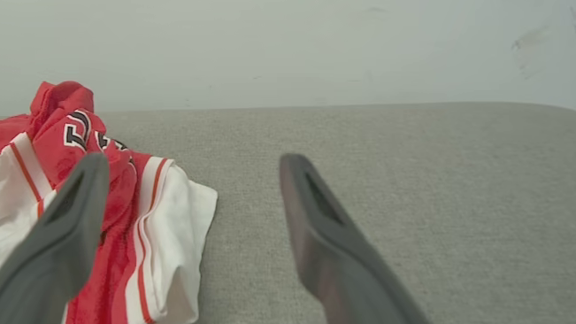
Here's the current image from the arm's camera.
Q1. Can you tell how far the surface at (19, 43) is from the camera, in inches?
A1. 23.5

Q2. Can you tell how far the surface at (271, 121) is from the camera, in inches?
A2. 18.0

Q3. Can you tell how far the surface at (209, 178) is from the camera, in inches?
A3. 13.9

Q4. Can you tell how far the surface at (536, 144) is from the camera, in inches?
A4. 17.1

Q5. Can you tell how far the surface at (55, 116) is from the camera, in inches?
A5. 11.2

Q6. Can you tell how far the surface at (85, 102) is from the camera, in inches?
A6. 12.4

